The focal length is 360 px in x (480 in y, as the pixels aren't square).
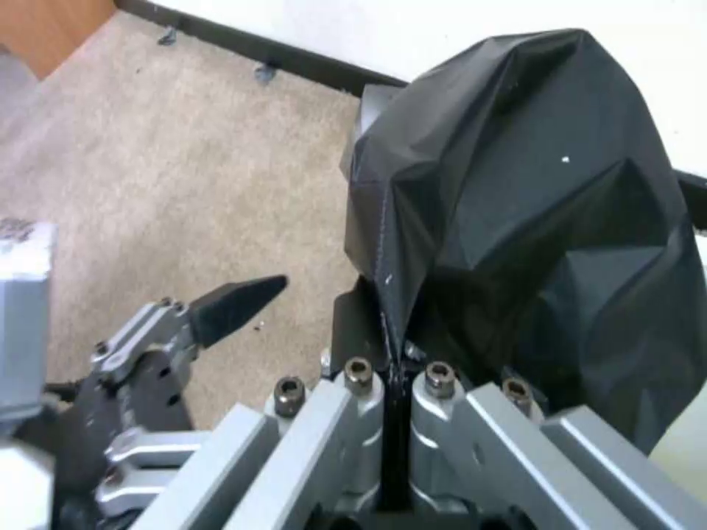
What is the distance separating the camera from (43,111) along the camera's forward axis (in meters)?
1.124

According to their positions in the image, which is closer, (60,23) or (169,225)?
(169,225)

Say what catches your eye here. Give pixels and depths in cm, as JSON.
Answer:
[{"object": "bag", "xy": [530, 221], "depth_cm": 12.0}]

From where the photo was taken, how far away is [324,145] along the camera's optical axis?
0.717 m

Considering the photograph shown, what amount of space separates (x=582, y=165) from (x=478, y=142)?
0.036 m

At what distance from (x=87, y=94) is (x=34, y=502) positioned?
4.205 ft

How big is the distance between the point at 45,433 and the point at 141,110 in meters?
1.016

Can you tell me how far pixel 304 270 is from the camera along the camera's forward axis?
24.39 inches

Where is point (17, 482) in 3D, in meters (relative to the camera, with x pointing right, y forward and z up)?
(-0.118, 0.127, -0.058)

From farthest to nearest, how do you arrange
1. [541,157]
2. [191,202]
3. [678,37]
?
[191,202] → [678,37] → [541,157]

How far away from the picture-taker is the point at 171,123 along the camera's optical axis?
0.914 m

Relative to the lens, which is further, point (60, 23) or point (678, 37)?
point (60, 23)

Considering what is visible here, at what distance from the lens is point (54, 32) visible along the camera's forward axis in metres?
1.219

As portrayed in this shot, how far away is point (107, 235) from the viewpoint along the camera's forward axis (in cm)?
81.0

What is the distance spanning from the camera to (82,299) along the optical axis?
29.58 inches

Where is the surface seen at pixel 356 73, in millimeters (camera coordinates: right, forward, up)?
(8, 680, 274)

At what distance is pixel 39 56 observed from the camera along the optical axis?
1.214m

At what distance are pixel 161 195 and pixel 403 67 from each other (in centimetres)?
57.7
